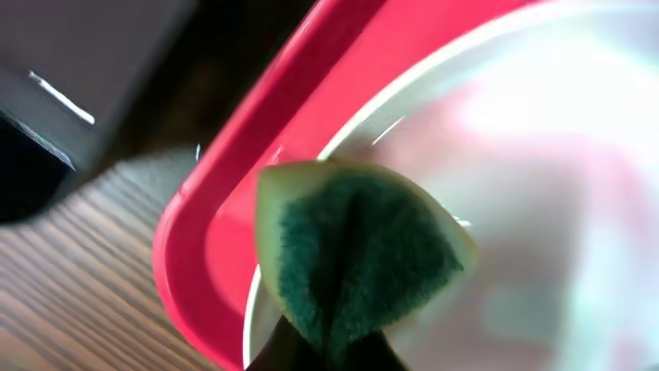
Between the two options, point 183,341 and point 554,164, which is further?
point 183,341

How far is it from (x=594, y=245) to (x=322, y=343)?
107 mm

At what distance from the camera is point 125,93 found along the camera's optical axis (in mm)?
119

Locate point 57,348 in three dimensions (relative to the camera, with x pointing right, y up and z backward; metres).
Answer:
(-0.130, -0.077, -0.157)

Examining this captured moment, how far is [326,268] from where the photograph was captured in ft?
0.22

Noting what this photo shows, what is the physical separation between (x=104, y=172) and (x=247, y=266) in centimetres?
6.8

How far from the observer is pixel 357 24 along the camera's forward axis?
0.351 feet

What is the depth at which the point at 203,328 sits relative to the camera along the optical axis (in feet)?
0.44

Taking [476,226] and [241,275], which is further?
[241,275]

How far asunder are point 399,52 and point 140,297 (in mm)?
147

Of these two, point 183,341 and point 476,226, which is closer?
point 476,226

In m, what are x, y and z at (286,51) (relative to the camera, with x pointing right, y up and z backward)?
(-0.013, 0.040, -0.099)

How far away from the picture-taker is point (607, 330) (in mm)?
128

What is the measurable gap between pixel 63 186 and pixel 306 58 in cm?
9.8

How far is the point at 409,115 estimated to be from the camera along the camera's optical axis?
4.32 inches

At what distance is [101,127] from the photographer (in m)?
0.12

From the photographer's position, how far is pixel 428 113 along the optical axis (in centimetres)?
10.9

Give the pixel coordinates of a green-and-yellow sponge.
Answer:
(359, 247)
